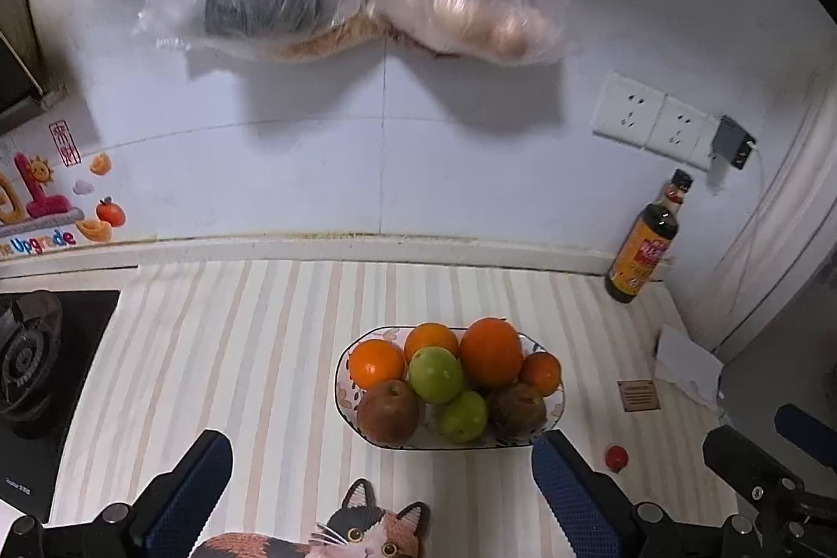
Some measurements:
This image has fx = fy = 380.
grip width for the green fruit near column 433, row 371	2.4 inches
distance camera to the patterned plate	16.1 inches
range the patterned plate near column 426, row 437 to the green fruit near column 433, row 371	3.5 inches
